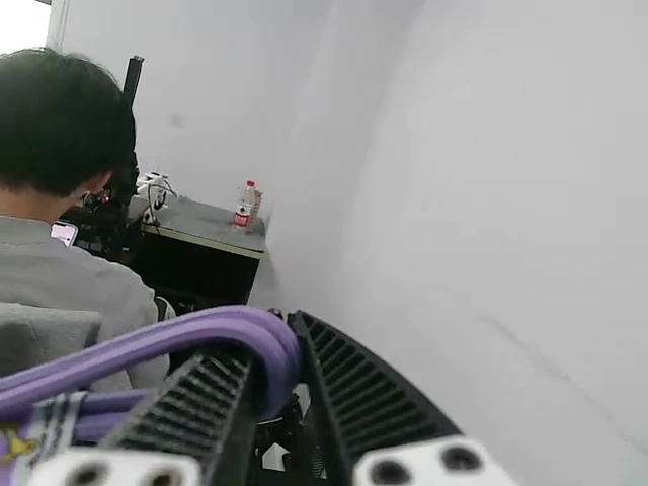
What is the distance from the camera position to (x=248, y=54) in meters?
1.876

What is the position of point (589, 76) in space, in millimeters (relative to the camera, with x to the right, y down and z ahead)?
(413, -244, 694)

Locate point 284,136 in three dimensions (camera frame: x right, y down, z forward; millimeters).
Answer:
(-141, -435, 1957)

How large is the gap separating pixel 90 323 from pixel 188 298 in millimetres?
1404

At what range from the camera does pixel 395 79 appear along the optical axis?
5.312 feet

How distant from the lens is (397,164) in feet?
4.578

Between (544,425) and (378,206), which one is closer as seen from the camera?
(544,425)

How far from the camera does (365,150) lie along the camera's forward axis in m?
1.766

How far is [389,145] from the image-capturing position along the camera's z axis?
1.512m

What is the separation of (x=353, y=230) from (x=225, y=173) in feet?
2.187

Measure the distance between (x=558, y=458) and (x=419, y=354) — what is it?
0.414 m

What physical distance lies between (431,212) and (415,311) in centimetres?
24.0

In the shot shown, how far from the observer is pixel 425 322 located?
995mm

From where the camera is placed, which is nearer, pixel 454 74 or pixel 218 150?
pixel 454 74

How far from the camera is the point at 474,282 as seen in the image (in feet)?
2.801

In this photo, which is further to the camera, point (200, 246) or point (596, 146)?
point (200, 246)

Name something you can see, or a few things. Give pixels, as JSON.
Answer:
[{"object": "strap", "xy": [153, 349]}]

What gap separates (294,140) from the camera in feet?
6.102
